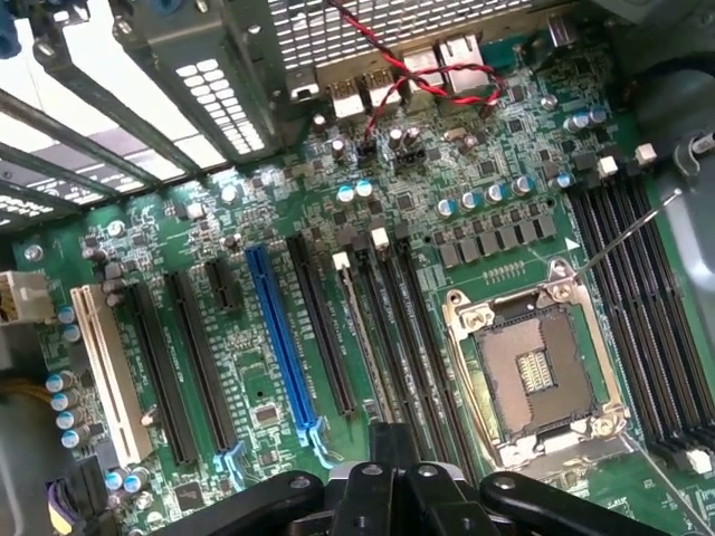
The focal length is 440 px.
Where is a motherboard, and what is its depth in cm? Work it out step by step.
Position in the image: (321, 290)
Edge pixels: (62, 442), (680, 263)
Span in the image = √((680 − 62)² + (442 − 263)²) = 643 px
Actual span ≈ 31.9 cm
Depth = focal length × actual span ÷ span in the image = 440 × 31.9 ÷ 643 = 21.8 cm
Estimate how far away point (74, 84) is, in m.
0.120
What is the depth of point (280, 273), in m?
0.220
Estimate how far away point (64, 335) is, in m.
0.207
